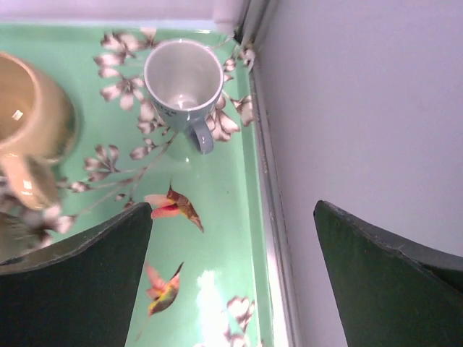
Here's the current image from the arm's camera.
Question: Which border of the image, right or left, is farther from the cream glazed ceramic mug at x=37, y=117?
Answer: right

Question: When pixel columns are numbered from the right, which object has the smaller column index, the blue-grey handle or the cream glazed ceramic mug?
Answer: the blue-grey handle

